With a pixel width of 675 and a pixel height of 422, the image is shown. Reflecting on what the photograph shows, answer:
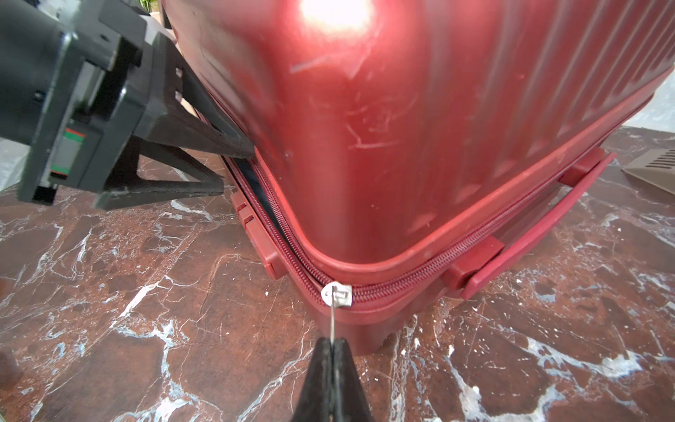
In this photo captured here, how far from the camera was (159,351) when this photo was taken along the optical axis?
22.3cm

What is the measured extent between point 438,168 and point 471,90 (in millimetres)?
22

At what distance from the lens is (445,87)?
0.209ft

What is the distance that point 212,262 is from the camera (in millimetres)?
286

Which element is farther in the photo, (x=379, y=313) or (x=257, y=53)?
(x=379, y=313)

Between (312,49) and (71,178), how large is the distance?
0.142 meters

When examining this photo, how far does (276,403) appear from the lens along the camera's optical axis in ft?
0.633

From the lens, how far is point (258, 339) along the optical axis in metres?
0.226

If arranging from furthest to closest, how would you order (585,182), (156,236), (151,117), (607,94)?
(156,236) → (585,182) → (607,94) → (151,117)

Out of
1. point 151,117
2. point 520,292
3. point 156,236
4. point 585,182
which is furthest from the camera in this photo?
point 156,236

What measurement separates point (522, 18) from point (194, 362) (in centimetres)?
29.2

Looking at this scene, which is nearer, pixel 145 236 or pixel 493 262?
pixel 493 262

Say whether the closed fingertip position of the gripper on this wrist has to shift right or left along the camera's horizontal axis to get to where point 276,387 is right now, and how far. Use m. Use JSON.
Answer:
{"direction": "left", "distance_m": 0.046}

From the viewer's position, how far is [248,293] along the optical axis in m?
0.257

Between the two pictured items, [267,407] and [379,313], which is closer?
[379,313]

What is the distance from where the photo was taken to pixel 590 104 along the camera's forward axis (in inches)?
4.96

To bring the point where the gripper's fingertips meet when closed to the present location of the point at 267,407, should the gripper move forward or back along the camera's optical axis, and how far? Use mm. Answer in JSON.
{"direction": "forward", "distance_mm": 97}

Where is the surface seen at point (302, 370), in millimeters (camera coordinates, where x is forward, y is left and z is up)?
(207, 24, -129)

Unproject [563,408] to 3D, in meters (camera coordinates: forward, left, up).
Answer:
(0.182, -0.180, -0.140)

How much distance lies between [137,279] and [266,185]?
0.233m

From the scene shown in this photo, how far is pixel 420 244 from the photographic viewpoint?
0.103 metres

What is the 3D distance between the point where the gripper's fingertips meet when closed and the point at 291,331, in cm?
15.0

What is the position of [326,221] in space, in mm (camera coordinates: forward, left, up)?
(85, 1, -3)

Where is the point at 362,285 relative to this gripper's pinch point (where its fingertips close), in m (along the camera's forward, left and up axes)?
(0.012, -0.014, 0.020)

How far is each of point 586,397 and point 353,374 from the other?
0.242m

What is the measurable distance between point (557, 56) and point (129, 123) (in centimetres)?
17.3

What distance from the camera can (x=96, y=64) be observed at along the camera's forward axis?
0.295ft
